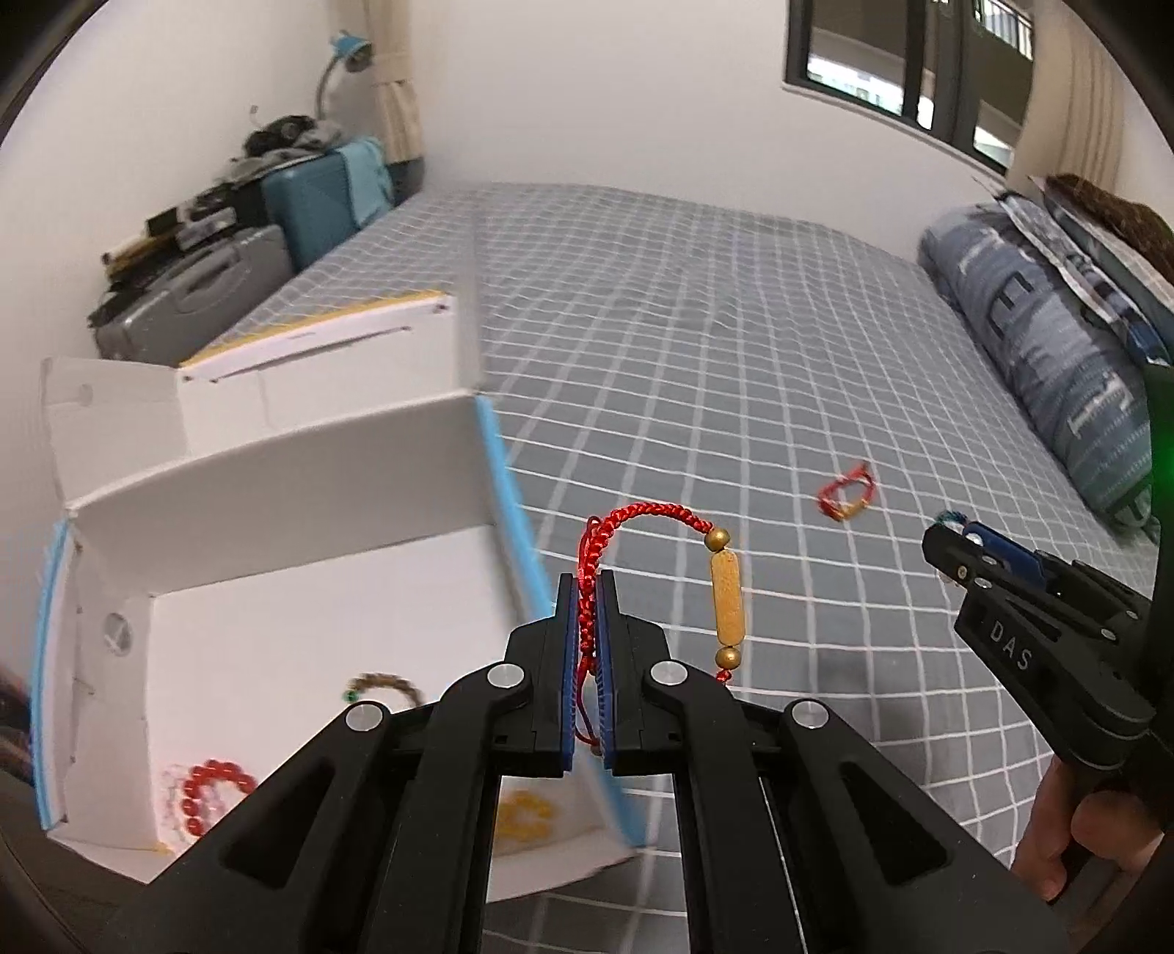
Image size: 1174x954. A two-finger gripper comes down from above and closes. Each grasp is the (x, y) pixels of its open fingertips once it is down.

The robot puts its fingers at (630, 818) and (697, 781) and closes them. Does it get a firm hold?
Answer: No

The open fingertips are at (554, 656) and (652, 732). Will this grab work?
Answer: No

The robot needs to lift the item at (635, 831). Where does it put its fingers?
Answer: [[574, 826], [646, 795]]

